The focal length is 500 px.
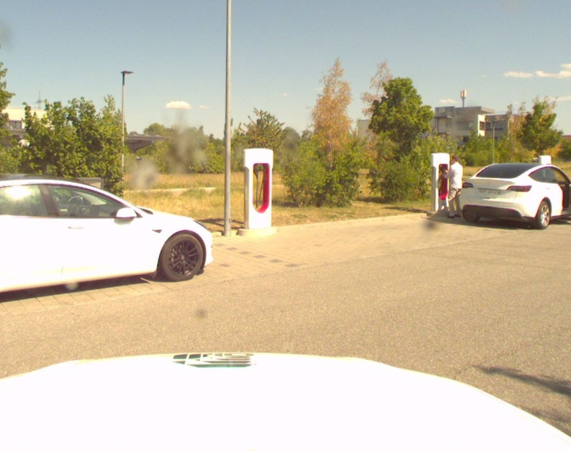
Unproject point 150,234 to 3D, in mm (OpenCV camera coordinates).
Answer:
(-1818, 116, 6489)

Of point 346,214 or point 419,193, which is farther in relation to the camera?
point 419,193

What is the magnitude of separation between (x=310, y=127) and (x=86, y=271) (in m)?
31.0

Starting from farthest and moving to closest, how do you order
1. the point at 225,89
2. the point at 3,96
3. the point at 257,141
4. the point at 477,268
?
the point at 257,141 → the point at 3,96 → the point at 225,89 → the point at 477,268

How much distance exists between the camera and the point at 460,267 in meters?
8.25

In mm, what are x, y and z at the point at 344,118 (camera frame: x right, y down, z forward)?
(3934, -7586, 36227)

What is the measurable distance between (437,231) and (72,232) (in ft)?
29.4

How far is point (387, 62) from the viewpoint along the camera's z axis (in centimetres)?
4037

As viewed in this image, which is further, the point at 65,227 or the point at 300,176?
the point at 300,176

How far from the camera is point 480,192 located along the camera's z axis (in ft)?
45.2

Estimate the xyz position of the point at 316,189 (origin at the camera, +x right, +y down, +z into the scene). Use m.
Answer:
(0.82, -1.10, 15.59)

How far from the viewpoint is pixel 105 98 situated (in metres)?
31.7

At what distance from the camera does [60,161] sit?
9851mm

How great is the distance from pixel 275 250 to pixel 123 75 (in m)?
14.7

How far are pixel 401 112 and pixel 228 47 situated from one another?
15.9 m

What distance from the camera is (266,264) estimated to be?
26.4ft

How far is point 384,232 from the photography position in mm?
12108

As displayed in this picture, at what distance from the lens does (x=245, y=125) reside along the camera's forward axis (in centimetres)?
4035

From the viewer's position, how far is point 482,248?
10108mm

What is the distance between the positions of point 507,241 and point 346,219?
375cm

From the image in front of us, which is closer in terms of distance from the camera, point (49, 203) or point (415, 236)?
point (49, 203)

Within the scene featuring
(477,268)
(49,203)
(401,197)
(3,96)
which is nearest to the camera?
(49,203)

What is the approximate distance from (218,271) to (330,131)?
1160 inches
